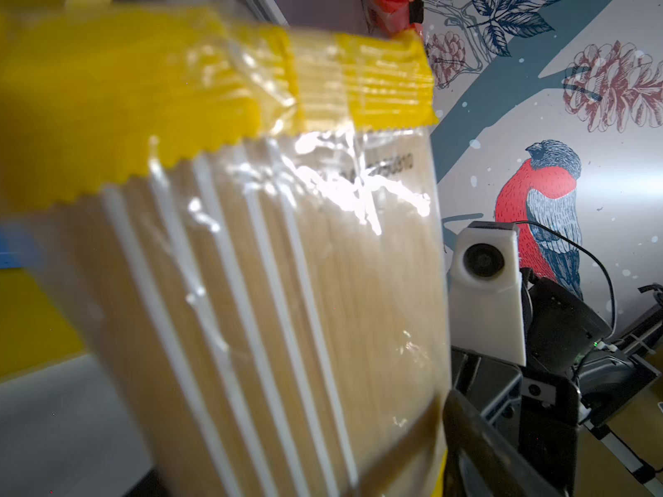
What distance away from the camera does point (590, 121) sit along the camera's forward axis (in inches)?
22.15

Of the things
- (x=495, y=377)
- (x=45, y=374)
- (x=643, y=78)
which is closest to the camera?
(x=495, y=377)

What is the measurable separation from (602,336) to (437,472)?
0.657ft

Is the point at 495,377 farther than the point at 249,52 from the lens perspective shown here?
Yes

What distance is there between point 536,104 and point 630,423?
0.662m

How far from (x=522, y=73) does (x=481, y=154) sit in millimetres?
172

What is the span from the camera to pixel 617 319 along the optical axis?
598 mm

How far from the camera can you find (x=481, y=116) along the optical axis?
0.609 m

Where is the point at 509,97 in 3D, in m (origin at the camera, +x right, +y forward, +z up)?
(0.386, 0.592, 0.308)

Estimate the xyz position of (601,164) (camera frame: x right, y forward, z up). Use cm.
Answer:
(56.5, 56.8, 16.4)

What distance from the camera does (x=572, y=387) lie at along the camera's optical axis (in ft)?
0.502

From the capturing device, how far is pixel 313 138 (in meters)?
0.050

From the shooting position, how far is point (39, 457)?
215 millimetres

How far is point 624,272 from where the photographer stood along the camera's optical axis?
1.918 feet

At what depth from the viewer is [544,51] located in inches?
22.30

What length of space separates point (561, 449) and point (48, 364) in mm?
395

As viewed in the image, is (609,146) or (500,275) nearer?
(500,275)
